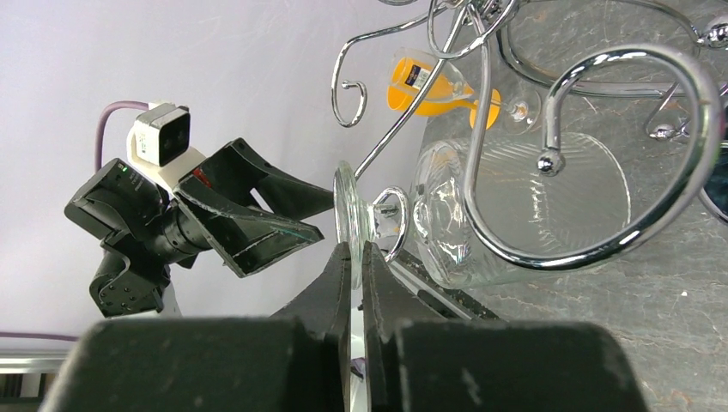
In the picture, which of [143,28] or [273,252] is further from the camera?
[143,28]

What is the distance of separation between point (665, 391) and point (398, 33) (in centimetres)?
75.8

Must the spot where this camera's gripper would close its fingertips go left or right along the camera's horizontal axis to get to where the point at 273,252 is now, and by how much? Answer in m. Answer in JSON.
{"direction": "left", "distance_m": 0.077}

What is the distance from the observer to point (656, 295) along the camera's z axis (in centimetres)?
35.0

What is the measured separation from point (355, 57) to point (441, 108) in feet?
1.00

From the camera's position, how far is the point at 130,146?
307 millimetres

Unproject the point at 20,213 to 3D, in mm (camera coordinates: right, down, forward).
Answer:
(-597, 10, 641)

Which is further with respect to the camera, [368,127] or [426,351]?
[368,127]

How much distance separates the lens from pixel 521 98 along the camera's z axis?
0.56m

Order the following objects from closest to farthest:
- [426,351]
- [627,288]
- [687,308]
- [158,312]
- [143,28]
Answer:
[426,351] → [687,308] → [627,288] → [158,312] → [143,28]

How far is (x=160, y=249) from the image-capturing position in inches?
14.89

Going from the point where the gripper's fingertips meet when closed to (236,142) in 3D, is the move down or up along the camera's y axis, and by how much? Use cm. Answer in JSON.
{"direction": "up", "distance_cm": 8.2}

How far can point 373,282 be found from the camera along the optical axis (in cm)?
10.0

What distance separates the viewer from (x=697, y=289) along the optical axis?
1.055ft

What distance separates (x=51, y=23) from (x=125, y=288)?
52.1 centimetres

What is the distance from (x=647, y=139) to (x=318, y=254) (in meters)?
0.64

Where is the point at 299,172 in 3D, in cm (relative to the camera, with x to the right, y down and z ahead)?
(-13.6, -7.4, 79.8)

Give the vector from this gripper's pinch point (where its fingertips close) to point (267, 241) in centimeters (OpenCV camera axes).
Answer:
(-8.2, 1.3, 17.4)

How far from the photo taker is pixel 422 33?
83.5 cm

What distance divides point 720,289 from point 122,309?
56.7 centimetres

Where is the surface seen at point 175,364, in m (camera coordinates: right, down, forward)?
(-0.016, 0.013, 0.032)

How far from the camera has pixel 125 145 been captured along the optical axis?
657mm

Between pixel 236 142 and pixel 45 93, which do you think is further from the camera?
pixel 45 93

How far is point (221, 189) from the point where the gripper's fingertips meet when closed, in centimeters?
23.9

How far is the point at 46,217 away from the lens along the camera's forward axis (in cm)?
65.5

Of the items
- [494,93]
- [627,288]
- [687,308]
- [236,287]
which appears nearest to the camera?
[687,308]

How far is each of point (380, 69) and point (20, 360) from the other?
87.7 cm
